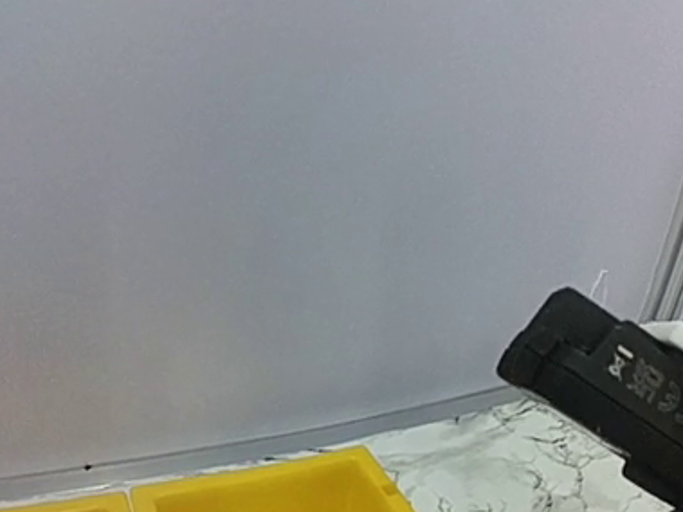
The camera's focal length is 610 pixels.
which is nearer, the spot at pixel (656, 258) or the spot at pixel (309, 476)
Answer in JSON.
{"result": "spot at pixel (309, 476)"}
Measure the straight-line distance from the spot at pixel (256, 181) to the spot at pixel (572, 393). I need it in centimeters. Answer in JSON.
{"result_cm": 26.9}
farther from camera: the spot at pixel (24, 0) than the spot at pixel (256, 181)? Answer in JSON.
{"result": false}
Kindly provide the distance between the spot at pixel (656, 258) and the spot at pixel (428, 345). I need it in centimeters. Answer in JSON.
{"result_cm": 27.0}
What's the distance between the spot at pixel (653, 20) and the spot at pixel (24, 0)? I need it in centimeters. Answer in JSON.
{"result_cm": 44.1}
